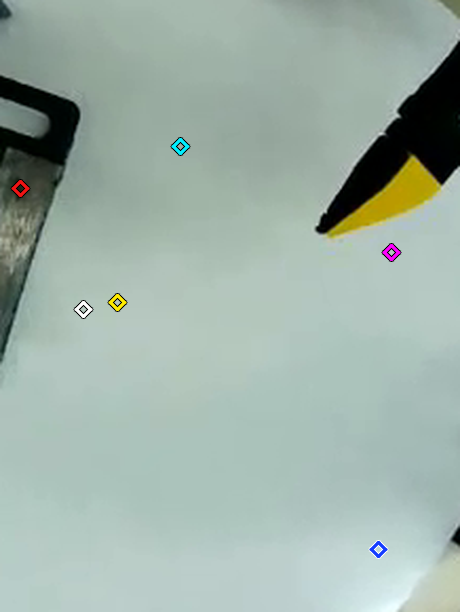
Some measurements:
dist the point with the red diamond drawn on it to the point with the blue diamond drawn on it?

421 mm

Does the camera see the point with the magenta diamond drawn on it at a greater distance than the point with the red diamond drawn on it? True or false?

true

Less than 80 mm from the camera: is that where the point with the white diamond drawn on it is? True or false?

false

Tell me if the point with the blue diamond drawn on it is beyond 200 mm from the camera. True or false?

true

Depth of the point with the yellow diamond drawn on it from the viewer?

197 mm

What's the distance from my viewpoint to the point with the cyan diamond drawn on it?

191 mm

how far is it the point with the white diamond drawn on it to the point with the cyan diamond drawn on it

86 mm

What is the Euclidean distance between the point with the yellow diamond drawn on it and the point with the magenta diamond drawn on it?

167 mm

